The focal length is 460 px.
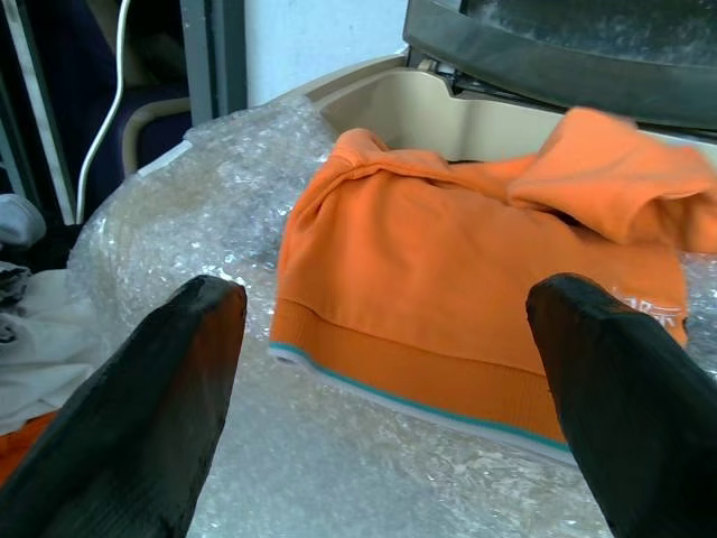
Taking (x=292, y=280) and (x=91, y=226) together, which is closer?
(x=292, y=280)

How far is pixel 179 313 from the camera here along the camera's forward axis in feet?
0.25

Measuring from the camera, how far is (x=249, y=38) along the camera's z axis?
77.5cm

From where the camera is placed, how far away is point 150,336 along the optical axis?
0.07m

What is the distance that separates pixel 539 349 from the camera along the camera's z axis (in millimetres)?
102

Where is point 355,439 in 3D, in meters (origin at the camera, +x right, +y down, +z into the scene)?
(-0.002, 0.078, 0.196)

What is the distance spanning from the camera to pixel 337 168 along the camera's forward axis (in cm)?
19.8

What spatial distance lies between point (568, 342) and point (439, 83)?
43.6cm

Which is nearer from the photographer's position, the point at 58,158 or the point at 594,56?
the point at 594,56

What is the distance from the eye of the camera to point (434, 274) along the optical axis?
0.17 meters

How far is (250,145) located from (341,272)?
3.98 inches

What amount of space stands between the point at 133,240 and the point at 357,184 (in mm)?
130

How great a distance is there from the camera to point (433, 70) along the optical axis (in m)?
0.48

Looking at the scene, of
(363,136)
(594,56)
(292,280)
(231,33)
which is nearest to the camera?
(292,280)

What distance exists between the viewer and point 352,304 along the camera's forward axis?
16.9cm

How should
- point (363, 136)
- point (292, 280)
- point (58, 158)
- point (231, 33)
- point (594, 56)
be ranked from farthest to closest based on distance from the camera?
point (58, 158) → point (231, 33) → point (594, 56) → point (363, 136) → point (292, 280)

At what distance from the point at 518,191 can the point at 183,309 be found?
15.4 cm

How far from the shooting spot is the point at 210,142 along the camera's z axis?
24.7 centimetres

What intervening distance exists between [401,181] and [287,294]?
0.08 metres

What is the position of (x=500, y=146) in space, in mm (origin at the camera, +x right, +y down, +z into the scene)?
(150, -122, 486)

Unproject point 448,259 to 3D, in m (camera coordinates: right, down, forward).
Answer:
(0.035, 0.000, 0.177)

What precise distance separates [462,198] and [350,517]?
0.512ft

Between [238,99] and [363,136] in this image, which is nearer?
[363,136]
